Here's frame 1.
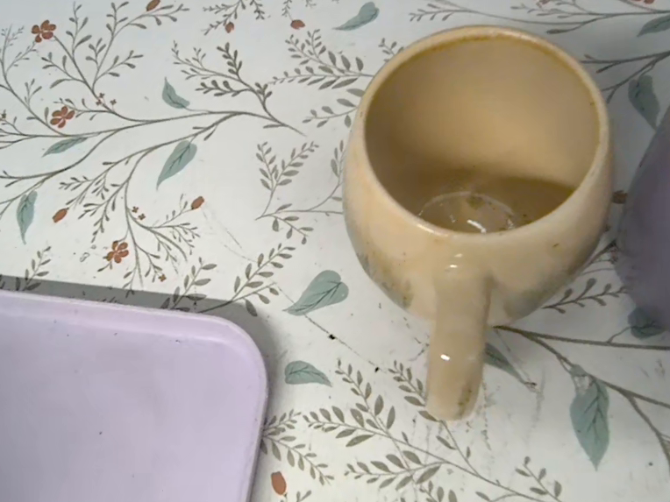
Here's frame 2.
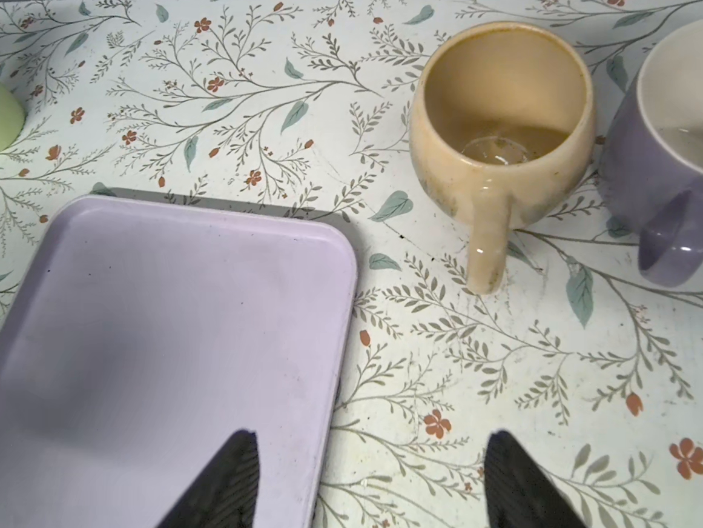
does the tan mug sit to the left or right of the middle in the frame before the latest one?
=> right
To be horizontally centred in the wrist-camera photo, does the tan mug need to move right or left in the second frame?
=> left
